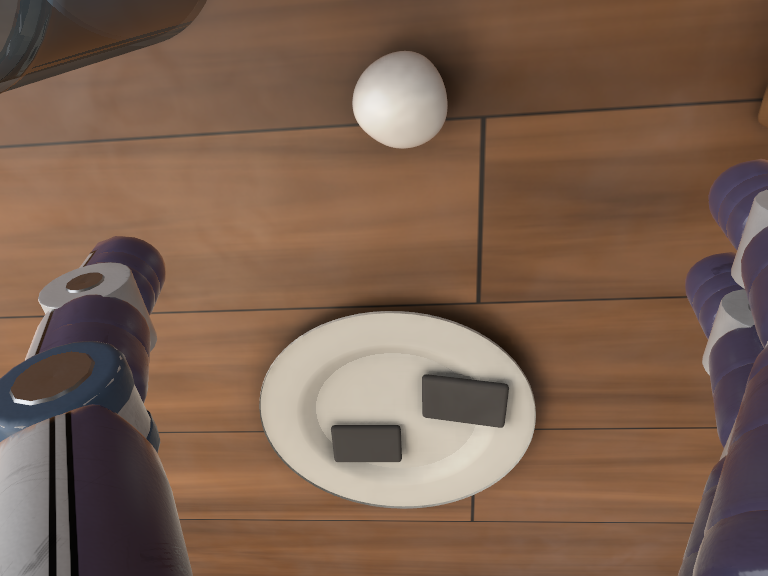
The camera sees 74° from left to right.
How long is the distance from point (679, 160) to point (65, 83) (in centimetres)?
27.9

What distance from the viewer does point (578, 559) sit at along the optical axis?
406 mm

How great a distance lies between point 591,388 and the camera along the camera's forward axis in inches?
12.15

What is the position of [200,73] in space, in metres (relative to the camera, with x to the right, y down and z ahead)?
(-0.080, -0.094, 0.224)

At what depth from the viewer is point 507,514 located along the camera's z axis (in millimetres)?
380

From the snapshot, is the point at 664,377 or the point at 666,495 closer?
the point at 664,377

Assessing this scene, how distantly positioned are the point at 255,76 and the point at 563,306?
193 millimetres

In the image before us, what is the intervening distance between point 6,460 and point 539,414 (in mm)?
300

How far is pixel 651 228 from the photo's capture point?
25.1cm

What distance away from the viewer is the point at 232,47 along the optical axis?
0.217 meters

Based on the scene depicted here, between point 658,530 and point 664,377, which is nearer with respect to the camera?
point 664,377

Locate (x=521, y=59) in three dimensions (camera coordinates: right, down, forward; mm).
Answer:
(57, -95, 213)

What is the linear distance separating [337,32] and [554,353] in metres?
0.204

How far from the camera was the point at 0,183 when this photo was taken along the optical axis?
258mm

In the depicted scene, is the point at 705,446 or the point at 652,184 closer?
the point at 652,184

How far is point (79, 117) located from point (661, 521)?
1.466 feet

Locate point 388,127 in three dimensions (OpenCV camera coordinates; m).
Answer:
(0.002, -0.062, 0.197)

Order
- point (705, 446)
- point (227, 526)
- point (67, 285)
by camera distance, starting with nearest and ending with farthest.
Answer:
point (67, 285) < point (705, 446) < point (227, 526)

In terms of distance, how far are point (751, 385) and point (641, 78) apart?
19.2 cm

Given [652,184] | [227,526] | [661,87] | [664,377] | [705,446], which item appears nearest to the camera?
[661,87]

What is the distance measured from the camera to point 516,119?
8.92 inches

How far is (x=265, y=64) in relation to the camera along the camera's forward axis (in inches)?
8.67

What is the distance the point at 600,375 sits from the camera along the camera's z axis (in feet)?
0.994
